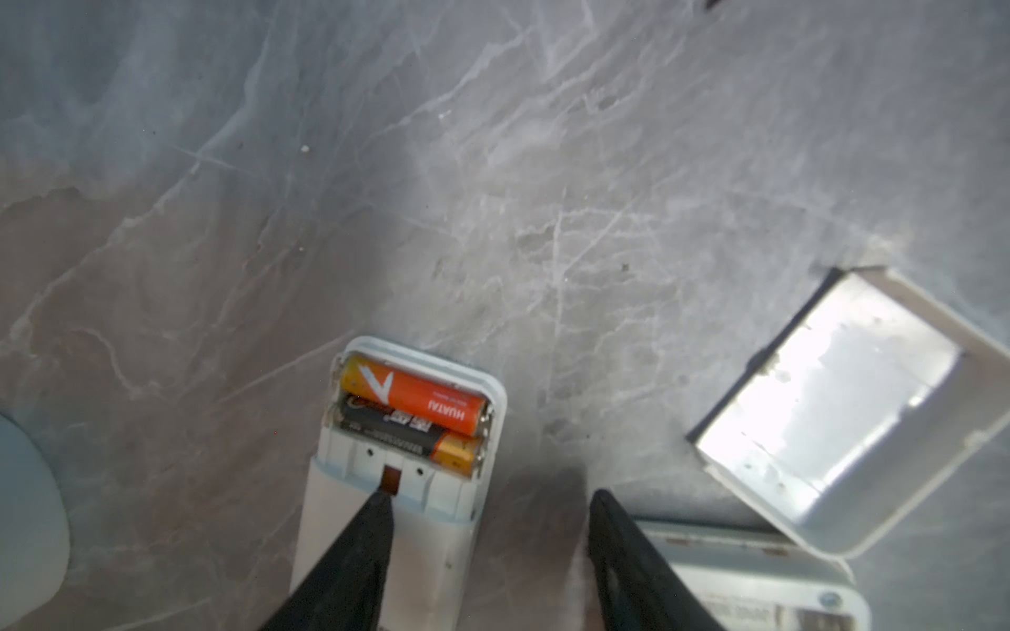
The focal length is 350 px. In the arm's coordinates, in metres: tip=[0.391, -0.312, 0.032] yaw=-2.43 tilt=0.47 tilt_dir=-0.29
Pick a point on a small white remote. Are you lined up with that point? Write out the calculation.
Small white remote: at (432, 546)
Where the gripper would land: (502, 483)
Gap right in the image ≈ -0.014 m
Gap up in the image ≈ -0.009 m
Image right, in the arm's axes = (cos(yaw), sin(yaw)) = (cos(-2.43), sin(-2.43)) = (-0.757, -0.653)
Image up, in the arm's axes = (-sin(yaw), cos(yaw)) = (0.653, -0.757)
Move = gap right * image right + gap up * image up = -0.014 * (-0.757, -0.653) + (-0.009) * (0.653, -0.757) = (0.005, 0.016) m
Target = tip + move = (0.391, -0.312) + (0.005, 0.016) = (0.396, -0.296) m
Length of the move = sqrt(0.005^2 + 0.016^2) = 0.017 m
Lined up (within 0.02 m)? 0.017 < 0.02, so yes
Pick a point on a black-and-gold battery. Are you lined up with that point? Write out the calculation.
Black-and-gold battery: at (404, 431)
Where the gripper would land: (502, 483)
Gap right in the image ≈ -0.025 m
Gap up in the image ≈ 0.017 m
Image right, in the arm's axes = (cos(yaw), sin(yaw)) = (cos(-2.43), sin(-2.43)) = (-0.757, -0.653)
Image up, in the arm's axes = (-sin(yaw), cos(yaw)) = (0.653, -0.757)
Move = gap right * image right + gap up * image up = -0.025 * (-0.757, -0.653) + 0.017 * (0.653, -0.757) = (0.030, 0.003) m
Target = tip + move = (0.391, -0.312) + (0.030, 0.003) = (0.421, -0.309) m
Length of the move = sqrt(0.030^2 + 0.003^2) = 0.030 m
Lined up (within 0.02 m)? 0.030 >= 0.02, so no
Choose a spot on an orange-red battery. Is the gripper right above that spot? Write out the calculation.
Orange-red battery: at (421, 396)
Where the gripper would land: (502, 483)
Gap right in the image ≈ -0.020 m
Gap up in the image ≈ 0.027 m
Image right, in the arm's axes = (cos(yaw), sin(yaw)) = (cos(-2.43), sin(-2.43)) = (-0.757, -0.653)
Image up, in the arm's axes = (-sin(yaw), cos(yaw)) = (0.653, -0.757)
Move = gap right * image right + gap up * image up = -0.020 * (-0.757, -0.653) + 0.027 * (0.653, -0.757) = (0.033, -0.007) m
Target = tip + move = (0.391, -0.312) + (0.033, -0.007) = (0.424, -0.319) m
Length of the move = sqrt(0.033^2 + (-0.007)^2) = 0.034 m
Lined up (within 0.02 m)? 0.034 >= 0.02, so no
